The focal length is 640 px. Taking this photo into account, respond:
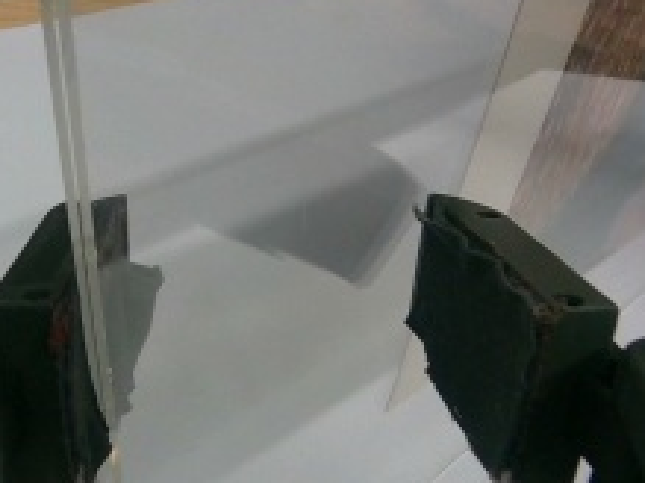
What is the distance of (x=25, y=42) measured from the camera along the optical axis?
319 millimetres

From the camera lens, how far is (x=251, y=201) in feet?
0.332

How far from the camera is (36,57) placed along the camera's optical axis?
312 mm

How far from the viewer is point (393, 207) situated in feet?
0.474

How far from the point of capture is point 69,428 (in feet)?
0.249

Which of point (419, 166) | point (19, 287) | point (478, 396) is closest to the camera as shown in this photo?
point (19, 287)

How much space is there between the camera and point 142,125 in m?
0.081

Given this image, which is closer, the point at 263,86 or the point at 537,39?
the point at 263,86

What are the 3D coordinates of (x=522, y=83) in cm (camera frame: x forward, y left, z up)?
(16.2, -4.7, 3.8)

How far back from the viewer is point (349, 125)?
0.363 feet

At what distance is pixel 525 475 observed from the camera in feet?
0.281

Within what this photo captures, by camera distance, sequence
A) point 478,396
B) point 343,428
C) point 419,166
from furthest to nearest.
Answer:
1. point 343,428
2. point 419,166
3. point 478,396

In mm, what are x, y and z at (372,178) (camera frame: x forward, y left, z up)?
(129, -9, 13)

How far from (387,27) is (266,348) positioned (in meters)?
0.073

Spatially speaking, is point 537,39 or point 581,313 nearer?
point 581,313

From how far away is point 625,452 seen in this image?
76mm

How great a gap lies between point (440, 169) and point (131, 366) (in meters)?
0.085

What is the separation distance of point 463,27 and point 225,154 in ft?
0.185

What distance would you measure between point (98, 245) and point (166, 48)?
28 mm

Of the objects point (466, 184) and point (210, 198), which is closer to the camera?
point (210, 198)

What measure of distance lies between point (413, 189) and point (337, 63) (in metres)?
0.053

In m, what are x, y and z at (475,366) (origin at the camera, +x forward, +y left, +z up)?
(0.093, -0.020, -0.017)

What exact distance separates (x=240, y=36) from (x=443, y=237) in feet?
0.139
